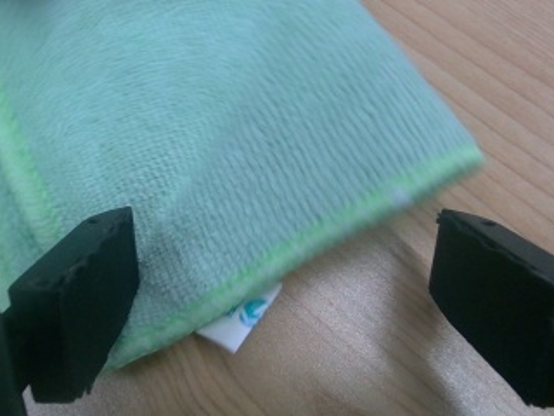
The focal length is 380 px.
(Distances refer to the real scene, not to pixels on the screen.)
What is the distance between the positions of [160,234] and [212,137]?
0.097ft

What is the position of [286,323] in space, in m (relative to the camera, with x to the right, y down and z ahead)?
(0.002, 0.031, 0.103)

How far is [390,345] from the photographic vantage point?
10.2cm

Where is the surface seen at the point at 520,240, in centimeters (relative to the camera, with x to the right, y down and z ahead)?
(4.8, 0.6, 7.8)

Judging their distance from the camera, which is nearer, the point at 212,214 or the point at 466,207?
the point at 212,214

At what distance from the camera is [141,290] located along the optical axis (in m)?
0.09

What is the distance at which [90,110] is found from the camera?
107mm

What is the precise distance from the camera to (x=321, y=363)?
9.9cm

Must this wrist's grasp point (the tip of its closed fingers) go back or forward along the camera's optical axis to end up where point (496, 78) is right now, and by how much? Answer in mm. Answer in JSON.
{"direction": "forward", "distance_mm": 28}

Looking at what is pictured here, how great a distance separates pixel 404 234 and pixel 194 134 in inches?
2.67

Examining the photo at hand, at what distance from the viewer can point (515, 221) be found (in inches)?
4.65

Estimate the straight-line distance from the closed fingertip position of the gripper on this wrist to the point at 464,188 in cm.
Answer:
6.0

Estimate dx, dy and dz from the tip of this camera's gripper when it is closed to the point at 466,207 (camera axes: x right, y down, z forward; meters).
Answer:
(0.057, -0.009, 0.007)

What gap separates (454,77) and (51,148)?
0.450ft

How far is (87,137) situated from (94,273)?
2.09 inches

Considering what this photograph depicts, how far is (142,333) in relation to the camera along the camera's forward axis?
8.6cm

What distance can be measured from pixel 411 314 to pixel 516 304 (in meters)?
0.04

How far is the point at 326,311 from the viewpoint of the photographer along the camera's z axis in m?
0.10

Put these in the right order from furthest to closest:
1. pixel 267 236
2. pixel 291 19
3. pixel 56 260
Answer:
pixel 291 19, pixel 267 236, pixel 56 260

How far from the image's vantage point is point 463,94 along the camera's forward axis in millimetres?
137

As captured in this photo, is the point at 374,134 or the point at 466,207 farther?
the point at 466,207

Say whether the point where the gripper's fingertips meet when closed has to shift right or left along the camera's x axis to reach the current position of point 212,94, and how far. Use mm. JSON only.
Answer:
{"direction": "left", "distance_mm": 20}

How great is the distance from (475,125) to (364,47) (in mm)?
53

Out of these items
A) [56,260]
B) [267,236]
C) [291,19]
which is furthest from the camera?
[291,19]

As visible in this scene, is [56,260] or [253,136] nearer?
[56,260]

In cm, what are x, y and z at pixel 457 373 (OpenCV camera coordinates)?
(4.7, 4.3, 10.0)

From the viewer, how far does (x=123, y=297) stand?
0.08 m
